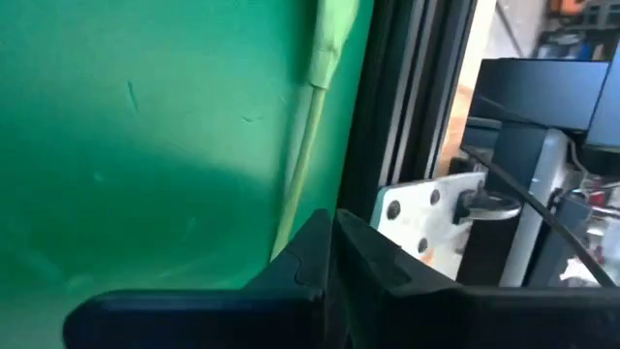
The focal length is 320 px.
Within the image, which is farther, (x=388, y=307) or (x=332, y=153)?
(x=332, y=153)

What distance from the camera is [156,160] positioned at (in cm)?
8.1

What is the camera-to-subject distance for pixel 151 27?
2.84 inches

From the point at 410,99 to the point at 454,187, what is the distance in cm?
10.6

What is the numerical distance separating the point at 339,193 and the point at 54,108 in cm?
11.0

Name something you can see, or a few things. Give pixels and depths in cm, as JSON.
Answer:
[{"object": "thin pale-green flower stem", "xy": [309, 136], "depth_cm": 11.4}]

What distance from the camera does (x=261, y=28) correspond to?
0.094 m

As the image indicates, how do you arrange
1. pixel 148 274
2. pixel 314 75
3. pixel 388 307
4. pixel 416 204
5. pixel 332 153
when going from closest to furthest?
pixel 388 307 → pixel 148 274 → pixel 314 75 → pixel 332 153 → pixel 416 204

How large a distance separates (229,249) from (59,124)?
0.060 metres

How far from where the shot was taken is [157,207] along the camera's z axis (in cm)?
8.4

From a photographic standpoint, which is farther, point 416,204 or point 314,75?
point 416,204

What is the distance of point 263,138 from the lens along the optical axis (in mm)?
105

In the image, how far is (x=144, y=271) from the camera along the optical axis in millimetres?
85

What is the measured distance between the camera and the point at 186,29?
0.078 m

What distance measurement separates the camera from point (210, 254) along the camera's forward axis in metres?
0.100

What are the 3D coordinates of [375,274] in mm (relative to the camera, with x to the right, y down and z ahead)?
(14, 22, 66)

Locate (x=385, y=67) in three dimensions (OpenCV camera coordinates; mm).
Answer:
(33, -45, 137)
